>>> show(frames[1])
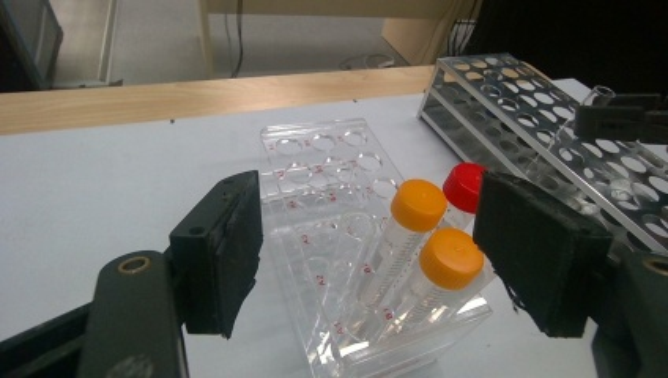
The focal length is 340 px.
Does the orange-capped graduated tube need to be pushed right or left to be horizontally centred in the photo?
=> Left.
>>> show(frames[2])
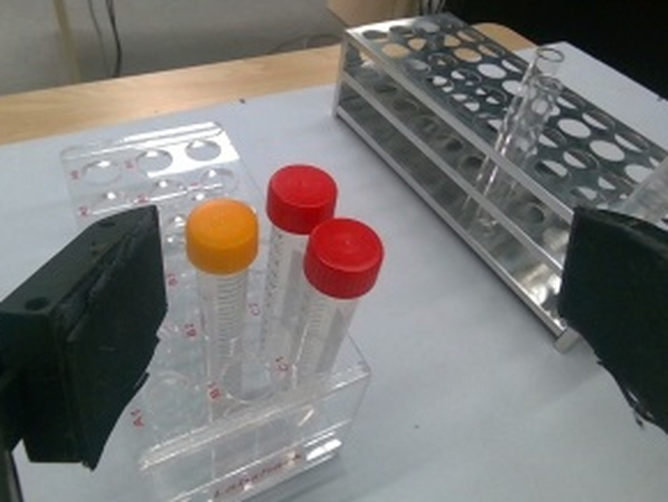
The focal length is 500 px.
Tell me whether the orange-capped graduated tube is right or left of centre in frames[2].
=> Left.
